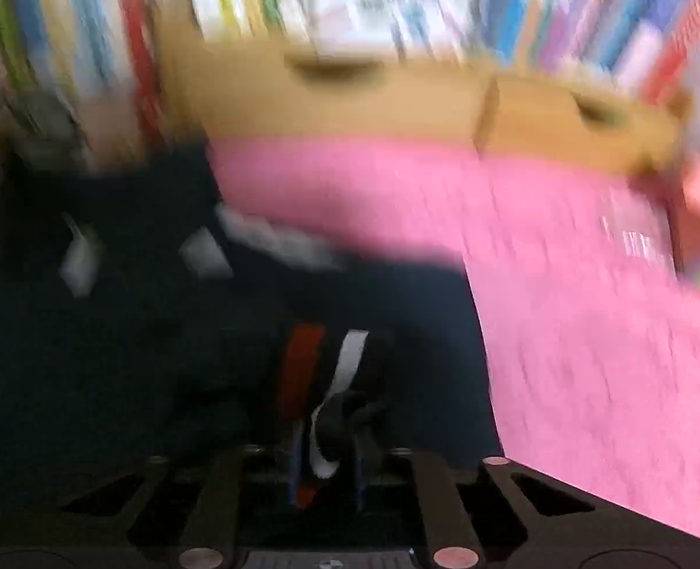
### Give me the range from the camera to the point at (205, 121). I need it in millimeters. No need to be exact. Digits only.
306

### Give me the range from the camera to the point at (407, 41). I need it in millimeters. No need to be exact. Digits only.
277

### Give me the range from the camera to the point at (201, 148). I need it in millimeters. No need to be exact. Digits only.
256

